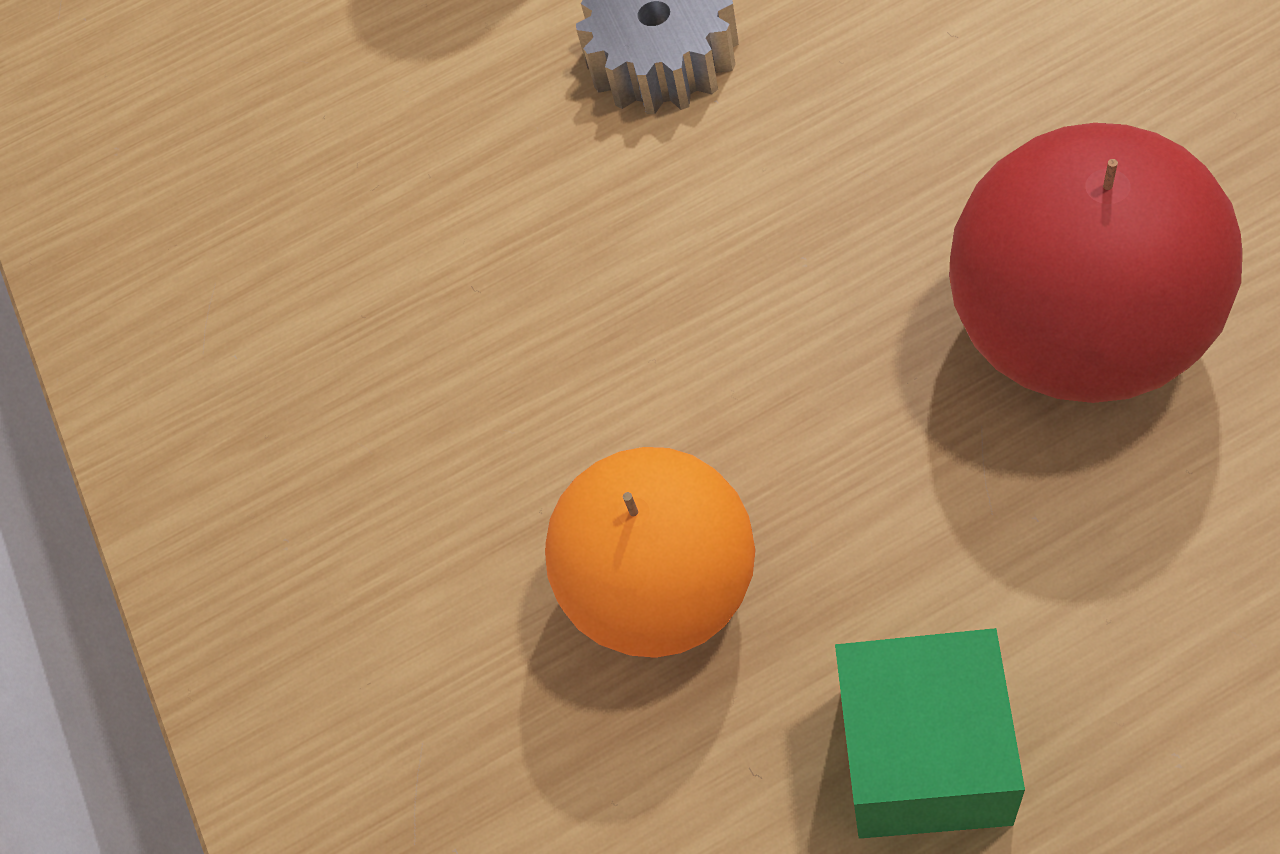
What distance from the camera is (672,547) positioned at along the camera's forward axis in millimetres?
375

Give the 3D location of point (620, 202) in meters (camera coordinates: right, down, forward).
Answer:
(-0.007, -0.079, 0.497)

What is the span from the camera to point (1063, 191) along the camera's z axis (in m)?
0.381

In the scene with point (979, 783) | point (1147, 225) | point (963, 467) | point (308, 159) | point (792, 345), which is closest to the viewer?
point (979, 783)

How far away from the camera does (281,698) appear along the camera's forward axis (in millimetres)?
430

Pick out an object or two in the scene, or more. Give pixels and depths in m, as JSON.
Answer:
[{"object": "cube", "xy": [929, 734], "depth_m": 0.352}]

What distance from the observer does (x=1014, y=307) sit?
387 millimetres

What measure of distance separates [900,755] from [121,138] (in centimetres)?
38.8

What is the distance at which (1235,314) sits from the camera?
437 mm

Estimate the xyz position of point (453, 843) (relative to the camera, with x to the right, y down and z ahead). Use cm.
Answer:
(-5.3, 11.9, 40.1)

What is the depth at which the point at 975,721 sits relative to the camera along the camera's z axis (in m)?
0.352

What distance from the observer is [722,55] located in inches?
20.03

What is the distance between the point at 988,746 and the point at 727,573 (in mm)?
81

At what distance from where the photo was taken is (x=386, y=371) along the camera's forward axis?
48.0cm

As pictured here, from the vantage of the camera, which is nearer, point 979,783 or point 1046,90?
point 979,783

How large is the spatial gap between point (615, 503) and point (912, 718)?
96 millimetres

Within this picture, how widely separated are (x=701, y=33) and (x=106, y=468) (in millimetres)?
256

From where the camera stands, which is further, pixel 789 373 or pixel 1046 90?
pixel 1046 90
